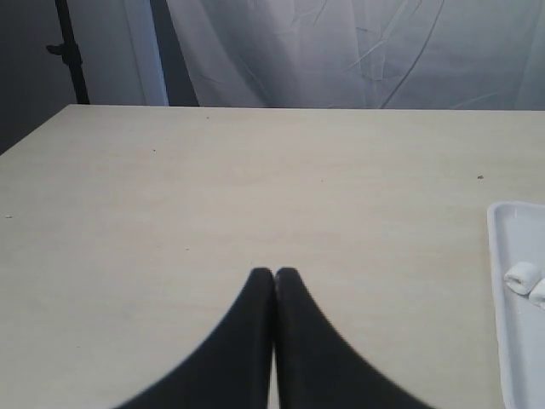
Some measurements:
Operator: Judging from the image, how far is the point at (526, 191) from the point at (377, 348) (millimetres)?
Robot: It comes to 280 mm.
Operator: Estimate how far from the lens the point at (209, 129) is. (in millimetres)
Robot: The camera is 629 mm from the point at (209, 129).
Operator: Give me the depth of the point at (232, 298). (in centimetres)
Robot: Approximately 35.0 cm.
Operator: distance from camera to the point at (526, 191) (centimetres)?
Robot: The depth is 46.4 cm.
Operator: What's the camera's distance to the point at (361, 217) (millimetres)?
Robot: Estimated at 434 mm.
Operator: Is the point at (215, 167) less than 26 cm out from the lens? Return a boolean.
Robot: False
